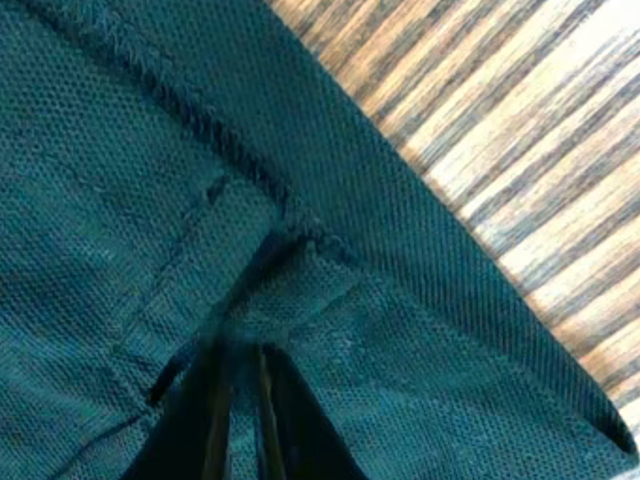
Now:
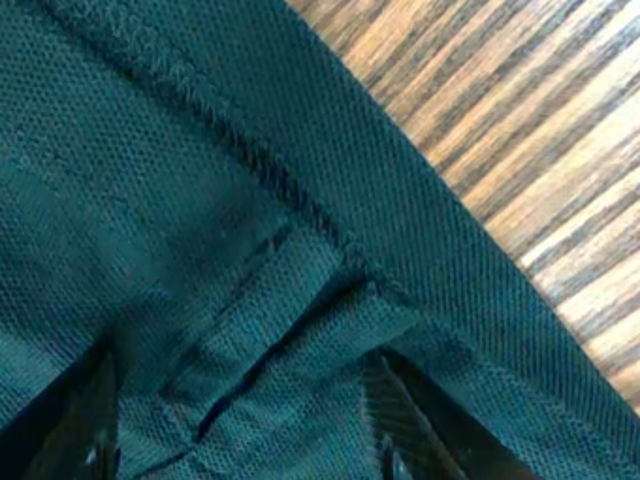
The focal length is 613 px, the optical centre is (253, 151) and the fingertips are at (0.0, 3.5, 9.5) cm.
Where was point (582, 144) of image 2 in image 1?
[518, 89]
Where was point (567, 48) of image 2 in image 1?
out of view
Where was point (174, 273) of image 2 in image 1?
[111, 231]
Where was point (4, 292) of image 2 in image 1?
out of view
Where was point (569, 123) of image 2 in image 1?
[504, 68]
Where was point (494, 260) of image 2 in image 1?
[432, 213]
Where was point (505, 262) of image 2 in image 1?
[444, 214]
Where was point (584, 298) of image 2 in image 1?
[526, 248]
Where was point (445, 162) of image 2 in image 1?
[381, 111]
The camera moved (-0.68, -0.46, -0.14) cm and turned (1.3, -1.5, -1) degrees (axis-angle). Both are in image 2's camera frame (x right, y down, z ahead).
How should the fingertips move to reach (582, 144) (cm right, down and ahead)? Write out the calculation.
In image 1: (518, 89)
Lens distortion: small
Corrected for the turn = (518, 89) rotated by (-1.3, 1.5, 1) degrees = (538, 107)
Shift in x = 538 - 582 = -44 px
Pixels from centre = 538 - 253 = 285 px
Depth = (focal length * move right - pixels from centre * move ahead) / shift = (613 * (-0.68) - 285 * (-0.14)) / (-44) = (-416.84 - (-39.9)) / (-44) = -376.94 / (-44) = 8.6 cm
Right of the camera = (x - centre x) * depth / focal length = (582 - 253) * 8.6 / 613 = 4.6 cm
Down from the camera = (y - centre y) * depth / focal length = (144 - 151) * 8.6 / 613 = -0.1 cm
Offset = (right, down, depth) - fingertips = (4.6, -0.1, 8.6) - (0.0, 3.5, 9.5) = (4.6, -3.6, -0.9) cm
Between the fingers? no
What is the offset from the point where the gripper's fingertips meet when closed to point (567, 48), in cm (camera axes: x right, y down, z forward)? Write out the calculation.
In image 1: out of view, so can't triangulate
Estimated depth: about 7.6 cm
Right of the camera = (x - centre x) * depth / focal length = (567 - 253) * 7.6 / 613 = 3.9 cm
Down from the camera = (y - centre y) * depth / focal length = (48 - 151) * 7.6 / 613 = -1.3 cm
Offset = (right, down, depth) - fingertips = (3.9, -1.3, 7.6) - (0.0, 3.5, 9.5) = (3.9, -4.8, -1.9) cm
Between the fingers? no
